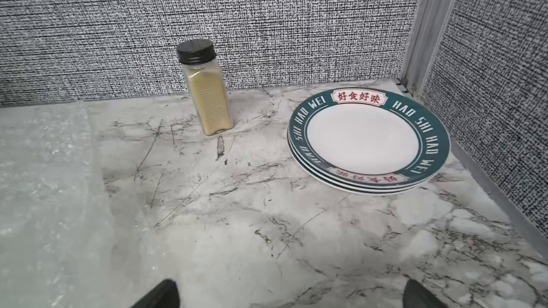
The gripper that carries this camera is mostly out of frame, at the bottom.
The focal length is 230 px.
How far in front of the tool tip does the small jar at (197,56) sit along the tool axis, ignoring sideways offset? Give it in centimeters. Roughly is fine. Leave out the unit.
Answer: 22
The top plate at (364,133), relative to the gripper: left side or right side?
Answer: right
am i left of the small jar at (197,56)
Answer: Nope.
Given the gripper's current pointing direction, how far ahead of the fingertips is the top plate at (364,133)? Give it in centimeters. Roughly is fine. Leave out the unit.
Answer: 23
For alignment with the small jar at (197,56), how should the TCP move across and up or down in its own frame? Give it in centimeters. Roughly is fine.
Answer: 11 to the left / 7 up
